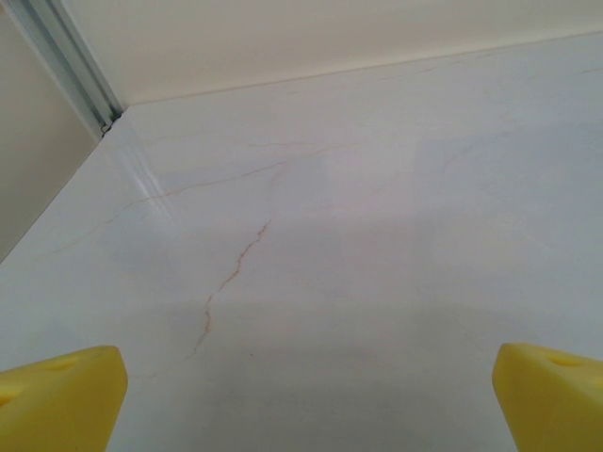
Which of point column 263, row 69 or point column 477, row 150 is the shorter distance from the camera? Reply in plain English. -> Between point column 263, row 69 and point column 477, row 150, the lens is nearest to point column 477, row 150.
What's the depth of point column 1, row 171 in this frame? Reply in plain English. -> The estimated depth of point column 1, row 171 from the camera is 35.9 cm.
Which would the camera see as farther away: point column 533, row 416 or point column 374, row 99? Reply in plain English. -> Depth comparison of point column 533, row 416 and point column 374, row 99: the farther is point column 374, row 99.
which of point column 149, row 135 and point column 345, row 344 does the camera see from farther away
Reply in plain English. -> Of point column 149, row 135 and point column 345, row 344, the one farther from the camera is point column 149, row 135.
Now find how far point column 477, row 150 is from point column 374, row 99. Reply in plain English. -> Between point column 374, row 99 and point column 477, row 150, the distance is 11.9 cm.
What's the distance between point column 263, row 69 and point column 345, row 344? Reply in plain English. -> The Euclidean distance from point column 263, row 69 to point column 345, row 344 measures 35.6 cm.
